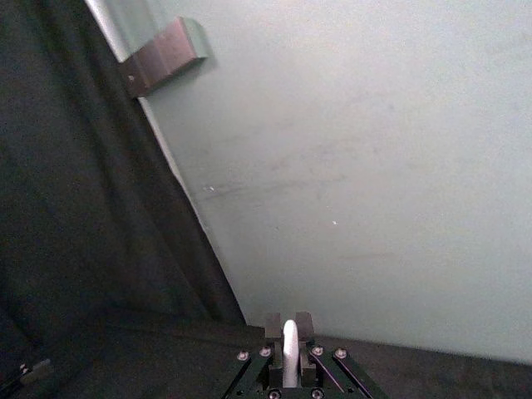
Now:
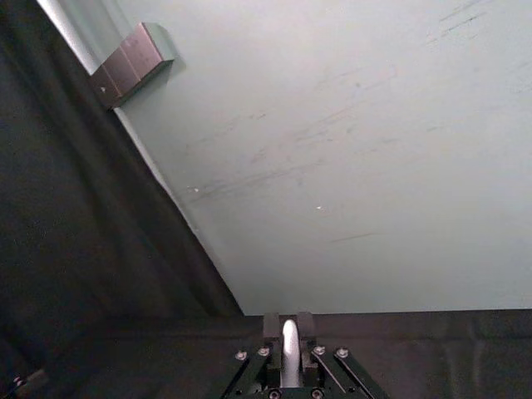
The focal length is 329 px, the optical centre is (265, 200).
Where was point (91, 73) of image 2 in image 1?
[121, 61]
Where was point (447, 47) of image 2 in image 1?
[489, 82]
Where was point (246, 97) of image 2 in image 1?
[275, 104]
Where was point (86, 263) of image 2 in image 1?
[94, 249]
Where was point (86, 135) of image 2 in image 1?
[109, 122]
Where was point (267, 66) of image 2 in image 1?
[301, 76]
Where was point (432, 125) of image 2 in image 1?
[462, 157]
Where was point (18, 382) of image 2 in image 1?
[24, 370]
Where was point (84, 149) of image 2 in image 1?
[105, 135]
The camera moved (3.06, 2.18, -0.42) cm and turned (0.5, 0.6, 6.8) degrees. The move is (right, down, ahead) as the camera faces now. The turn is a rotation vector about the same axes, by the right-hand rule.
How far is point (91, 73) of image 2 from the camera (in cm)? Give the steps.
Match in image 1: (121, 61)
Lens distortion: small
Without the rotation = (121, 61) rotated by (-0.5, -0.6, -6.8) degrees = (102, 82)
Disparity in x = 102 − 91 = 11 px
Pixels from centre = 102 − 265 = -163 px
Depth = (focal length × move right − pixels from centre × move ahead) / disparity = (329 × 3.06 − (-163) × (-0.42)) / 11 = (1006.74 − 68.46) / 11 = 938.28 / 11 = 85.3 cm
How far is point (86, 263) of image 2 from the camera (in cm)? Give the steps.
Match in image 1: (94, 249)
Lens distortion: small
Without the rotation = (94, 249) rotated by (-0.5, -0.6, -6.8) degrees = (97, 272)
Disparity in x = 97 − 86 = 11 px
Pixels from centre = 97 − 265 = -168 px
Depth = (focal length × move right − pixels from centre × move ahead) / disparity = (329 × 3.06 − (-168) × (-0.42)) / 11 = (1006.74 − 70.56) / 11 = 936.18 / 11 = 85.1 cm
